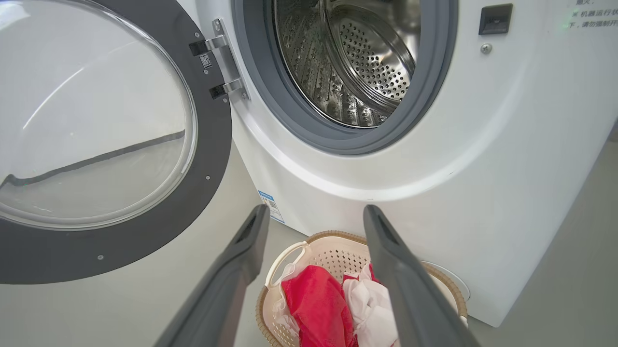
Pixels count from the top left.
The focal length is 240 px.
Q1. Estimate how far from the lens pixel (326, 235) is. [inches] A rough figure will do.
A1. 19 inches

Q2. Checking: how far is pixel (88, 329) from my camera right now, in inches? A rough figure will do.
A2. 23 inches

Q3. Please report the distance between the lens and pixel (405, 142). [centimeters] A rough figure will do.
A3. 33 centimeters

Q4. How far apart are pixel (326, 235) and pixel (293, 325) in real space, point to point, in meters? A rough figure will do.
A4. 0.17 meters

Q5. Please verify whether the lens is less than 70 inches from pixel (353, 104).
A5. yes

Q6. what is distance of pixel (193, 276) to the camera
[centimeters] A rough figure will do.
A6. 65 centimeters

